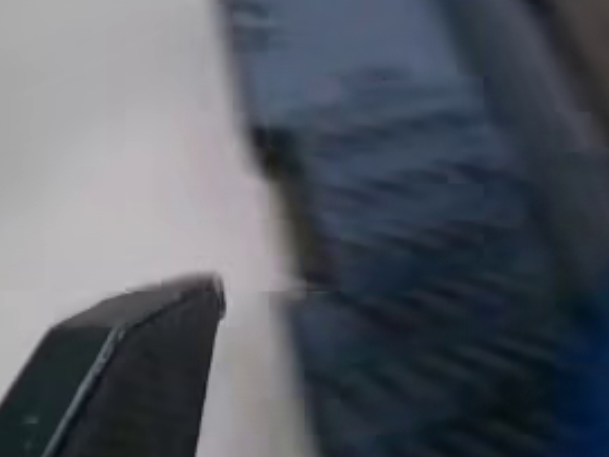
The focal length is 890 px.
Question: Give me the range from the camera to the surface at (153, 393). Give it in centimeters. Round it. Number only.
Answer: 8

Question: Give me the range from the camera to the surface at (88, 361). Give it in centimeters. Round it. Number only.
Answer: 7

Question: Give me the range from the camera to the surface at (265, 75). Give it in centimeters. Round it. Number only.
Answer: 23

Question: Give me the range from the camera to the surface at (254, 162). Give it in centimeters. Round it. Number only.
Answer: 23

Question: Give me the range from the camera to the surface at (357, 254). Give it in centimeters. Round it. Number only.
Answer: 19

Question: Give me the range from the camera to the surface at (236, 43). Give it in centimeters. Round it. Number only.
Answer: 24

